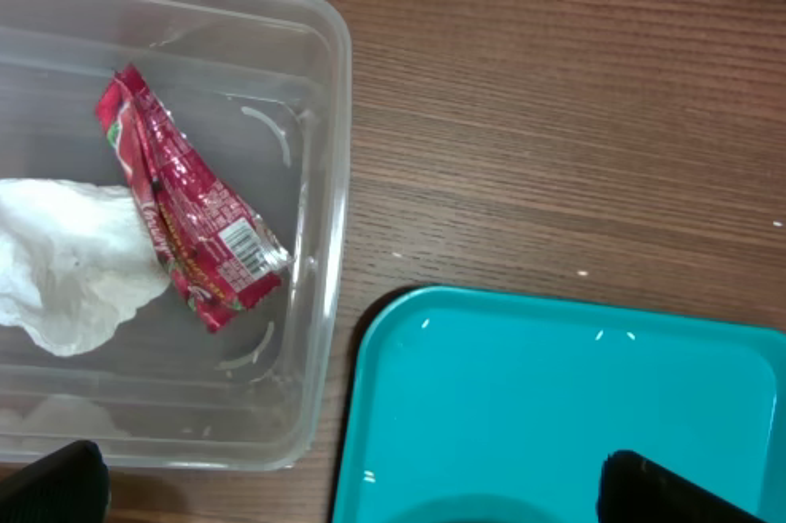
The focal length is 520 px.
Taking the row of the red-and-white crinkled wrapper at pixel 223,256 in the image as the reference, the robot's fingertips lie below it.
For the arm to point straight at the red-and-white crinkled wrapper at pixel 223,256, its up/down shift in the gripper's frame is 0.036m down.
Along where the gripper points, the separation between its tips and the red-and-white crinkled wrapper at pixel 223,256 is 0.187m.
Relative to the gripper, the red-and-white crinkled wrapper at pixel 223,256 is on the left.
